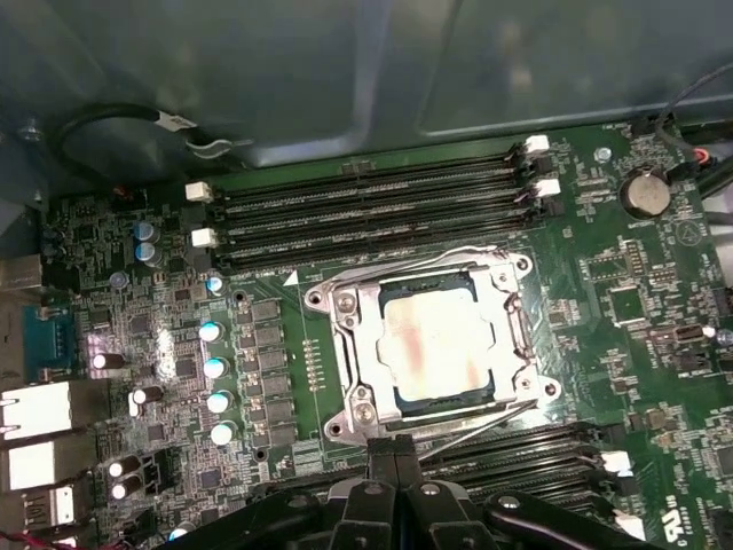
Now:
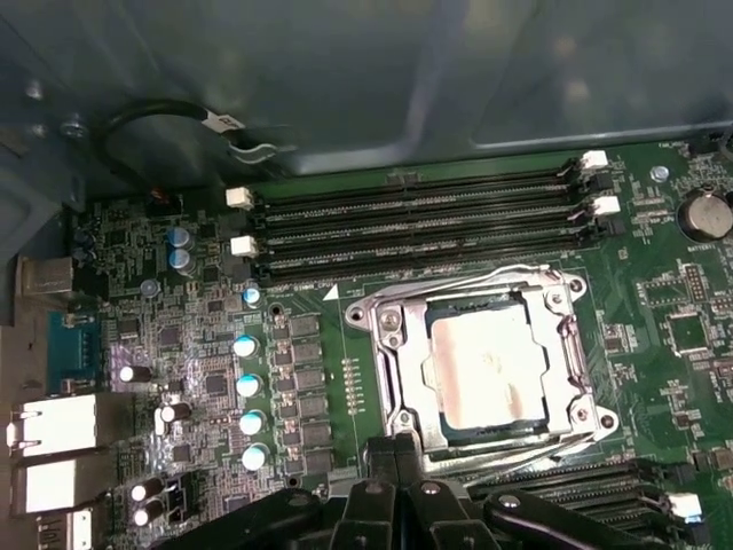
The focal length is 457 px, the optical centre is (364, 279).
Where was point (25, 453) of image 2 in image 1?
[6, 436]
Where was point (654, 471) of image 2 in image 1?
[590, 432]
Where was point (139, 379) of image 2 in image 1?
[111, 366]
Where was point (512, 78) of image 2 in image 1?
[447, 71]
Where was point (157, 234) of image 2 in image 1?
[123, 228]
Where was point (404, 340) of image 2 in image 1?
[360, 321]
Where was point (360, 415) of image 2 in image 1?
[320, 391]
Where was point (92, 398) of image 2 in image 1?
[65, 385]
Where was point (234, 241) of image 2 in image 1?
[194, 233]
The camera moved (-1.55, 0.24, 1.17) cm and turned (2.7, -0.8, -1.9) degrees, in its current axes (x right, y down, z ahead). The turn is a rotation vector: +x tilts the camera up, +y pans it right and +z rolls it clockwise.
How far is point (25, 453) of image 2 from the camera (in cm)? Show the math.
In image 1: (6, 436)
Lens distortion: small
With the camera's turn undone = (6, 436) rotated by (-2.7, 0.8, 1.9) degrees = (5, 447)
Disparity in x = 5 - 25 = -20 px
Pixels from centre = 5 - 364 = -359 px
Depth = (focal length × move right - pixels from centre × move ahead) / disparity = (457 × (-1.55) - (-359) × 1.17) / (-20) = (-708.35 - (-420.03)) / (-20) = -288.32 / (-20) = 14.4 cm
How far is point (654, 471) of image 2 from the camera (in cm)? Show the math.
In image 1: (590, 432)
Lens distortion: small
With the camera's turn undone = (590, 432) rotated by (-2.7, 0.8, 1.9) degrees = (596, 465)
Disparity in x = 596 - 654 = -58 px
Pixels from centre = 596 - 364 = 232 px
Depth = (focal length × move right - pixels from centre × move ahead) / disparity = (457 × (-1.55) - 232 × 1.17) / (-58) = (-708.35 - 271.44) / (-58) = -979.79 / (-58) = 16.9 cm
